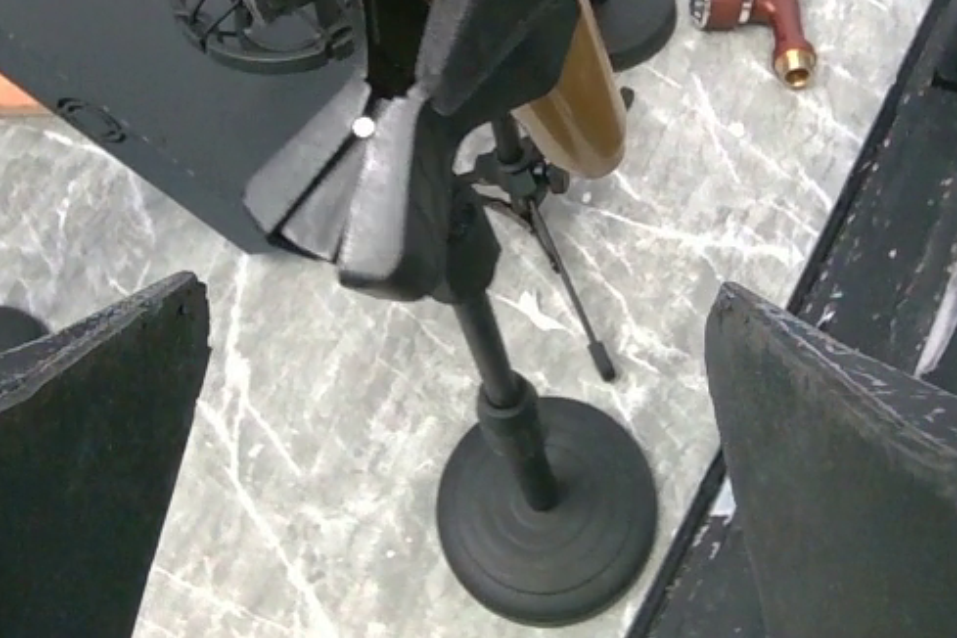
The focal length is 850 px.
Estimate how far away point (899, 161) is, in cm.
50.3
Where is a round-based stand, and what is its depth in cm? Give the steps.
Pixel: (546, 564)
Endpoints: (449, 560), (648, 469)
Size in the image = √((648 − 449)² + (560 − 469)²) = 219 px
Physical size ≈ 10.7 cm
Depth = focal length × physical size ÷ size in the image = 850 × 10.7 ÷ 219 = 41.5 cm
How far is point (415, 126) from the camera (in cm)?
16.6
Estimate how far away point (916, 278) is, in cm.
45.9
